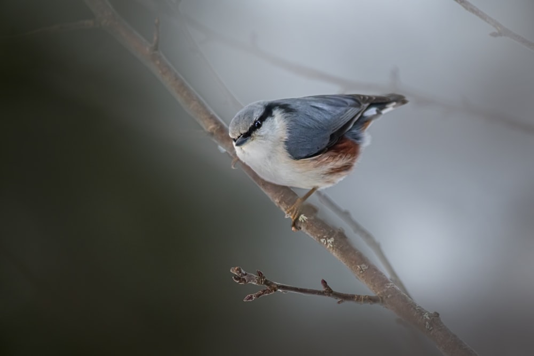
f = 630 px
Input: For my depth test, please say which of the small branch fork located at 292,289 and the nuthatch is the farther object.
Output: Between the small branch fork located at 292,289 and the nuthatch, the one lying at greater depth is the nuthatch.
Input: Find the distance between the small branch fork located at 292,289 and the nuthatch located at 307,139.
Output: The vector from the small branch fork located at 292,289 to the nuthatch located at 307,139 has a length of 139 mm.
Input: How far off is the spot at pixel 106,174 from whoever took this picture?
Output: The spot at pixel 106,174 appears at a camera distance of 529 mm.
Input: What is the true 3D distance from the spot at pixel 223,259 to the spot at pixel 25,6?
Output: Measured point to point, the spot at pixel 223,259 and the spot at pixel 25,6 are 269 mm apart.
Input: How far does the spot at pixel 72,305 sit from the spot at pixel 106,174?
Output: The segment joining the spot at pixel 106,174 and the spot at pixel 72,305 has a length of 109 mm.
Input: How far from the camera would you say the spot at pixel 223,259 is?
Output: In this image, the depth of the spot at pixel 223,259 is roughly 552 mm.
